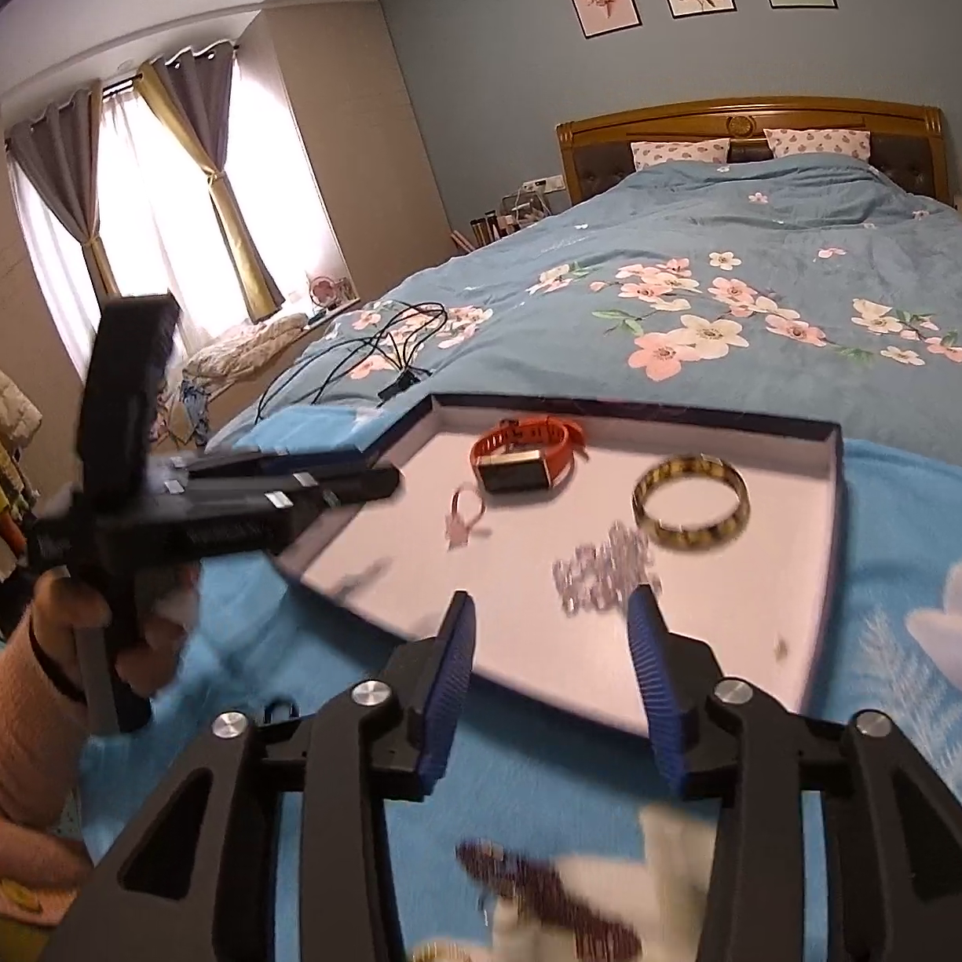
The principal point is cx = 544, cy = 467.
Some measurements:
Input: Please provide the camera-relative position of the watch as an (x, y, z) triple in m, using the convention x right, y up, z forward.
Output: -0.018, 0.017, 0.283
